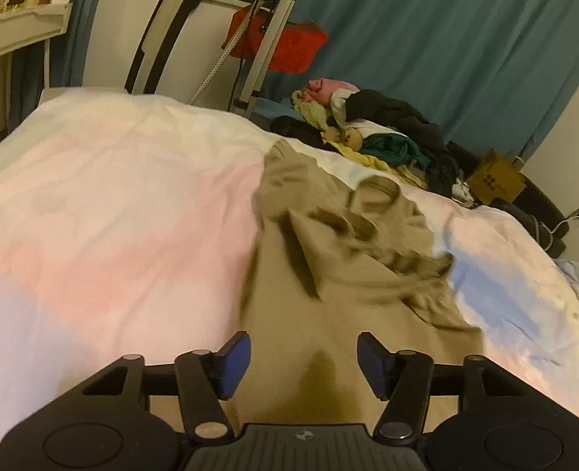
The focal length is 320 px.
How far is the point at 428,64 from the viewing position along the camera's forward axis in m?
1.343

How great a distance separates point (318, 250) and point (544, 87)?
6.937 ft

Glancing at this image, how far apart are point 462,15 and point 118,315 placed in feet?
6.037

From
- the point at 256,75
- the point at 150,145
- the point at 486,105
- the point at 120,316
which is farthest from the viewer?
the point at 486,105

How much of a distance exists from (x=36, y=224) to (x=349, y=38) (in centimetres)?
151.7

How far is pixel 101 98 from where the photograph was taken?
0.383 metres

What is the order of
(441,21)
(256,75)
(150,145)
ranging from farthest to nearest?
(441,21), (256,75), (150,145)

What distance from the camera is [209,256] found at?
27.9 cm

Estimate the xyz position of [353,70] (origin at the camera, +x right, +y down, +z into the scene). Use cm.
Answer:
(30.5, -82.6, 139.7)

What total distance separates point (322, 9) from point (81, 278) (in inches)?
59.27

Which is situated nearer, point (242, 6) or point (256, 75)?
point (256, 75)

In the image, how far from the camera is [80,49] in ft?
3.943

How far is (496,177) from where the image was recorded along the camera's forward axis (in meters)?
1.436

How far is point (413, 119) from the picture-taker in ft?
3.716

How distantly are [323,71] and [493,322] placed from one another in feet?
4.547

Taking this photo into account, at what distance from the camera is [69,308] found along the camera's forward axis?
0.181 metres

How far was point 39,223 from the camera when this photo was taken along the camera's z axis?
208mm

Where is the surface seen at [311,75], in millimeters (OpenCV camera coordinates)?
(99, -787, 1408)

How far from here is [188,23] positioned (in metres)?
1.263

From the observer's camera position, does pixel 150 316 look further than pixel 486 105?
No

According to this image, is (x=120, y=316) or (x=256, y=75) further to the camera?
(x=256, y=75)

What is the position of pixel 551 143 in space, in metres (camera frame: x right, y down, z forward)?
(1.689, -0.649, 1.463)

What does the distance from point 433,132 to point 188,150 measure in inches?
43.37
